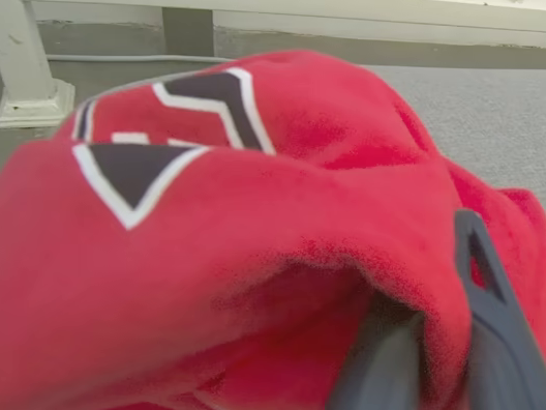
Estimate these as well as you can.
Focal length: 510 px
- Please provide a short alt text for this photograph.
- A gripper holds a bunched red cloth with black and white markings in front of a grey surface.
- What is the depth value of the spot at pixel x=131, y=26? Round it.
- 72 cm
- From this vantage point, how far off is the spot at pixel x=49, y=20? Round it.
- 71 cm
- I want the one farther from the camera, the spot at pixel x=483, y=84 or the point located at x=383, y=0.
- the point located at x=383, y=0
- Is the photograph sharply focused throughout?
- No, the image is somewhat soft and blurry, with little fine detail.
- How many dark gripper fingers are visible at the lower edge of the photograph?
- Two fingers
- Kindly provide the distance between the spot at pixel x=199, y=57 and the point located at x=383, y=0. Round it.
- 25 cm
